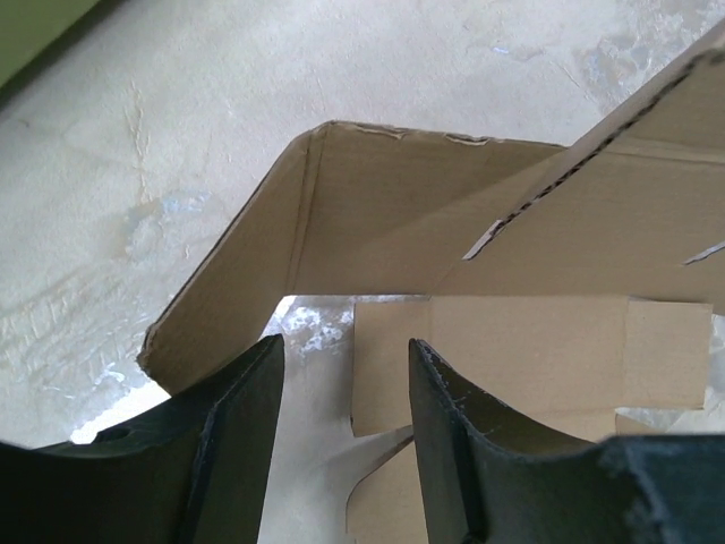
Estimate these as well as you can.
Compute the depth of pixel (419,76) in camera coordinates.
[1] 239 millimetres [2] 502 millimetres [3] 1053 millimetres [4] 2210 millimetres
1
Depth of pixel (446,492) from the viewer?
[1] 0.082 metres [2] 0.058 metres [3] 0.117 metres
1
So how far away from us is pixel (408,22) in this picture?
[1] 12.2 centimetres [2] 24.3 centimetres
2
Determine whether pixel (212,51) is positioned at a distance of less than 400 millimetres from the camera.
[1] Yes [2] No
1
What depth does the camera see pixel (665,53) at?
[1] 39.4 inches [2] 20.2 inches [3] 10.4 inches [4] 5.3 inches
3
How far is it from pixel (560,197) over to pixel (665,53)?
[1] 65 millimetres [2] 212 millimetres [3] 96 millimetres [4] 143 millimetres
2
